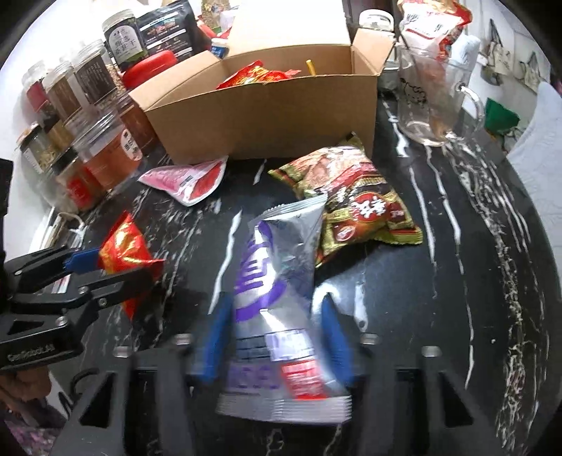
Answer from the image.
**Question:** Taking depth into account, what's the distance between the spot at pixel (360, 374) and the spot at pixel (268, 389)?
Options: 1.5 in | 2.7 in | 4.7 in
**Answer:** 1.5 in

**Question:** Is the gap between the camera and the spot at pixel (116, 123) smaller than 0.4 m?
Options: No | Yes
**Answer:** Yes

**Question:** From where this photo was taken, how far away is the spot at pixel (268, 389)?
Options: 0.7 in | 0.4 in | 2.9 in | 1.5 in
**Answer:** 2.9 in

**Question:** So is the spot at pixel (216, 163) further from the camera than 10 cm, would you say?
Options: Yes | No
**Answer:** Yes

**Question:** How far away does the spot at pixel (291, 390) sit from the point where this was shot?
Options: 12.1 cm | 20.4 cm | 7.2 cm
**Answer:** 7.2 cm

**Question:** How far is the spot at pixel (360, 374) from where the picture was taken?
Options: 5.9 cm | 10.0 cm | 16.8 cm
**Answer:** 5.9 cm

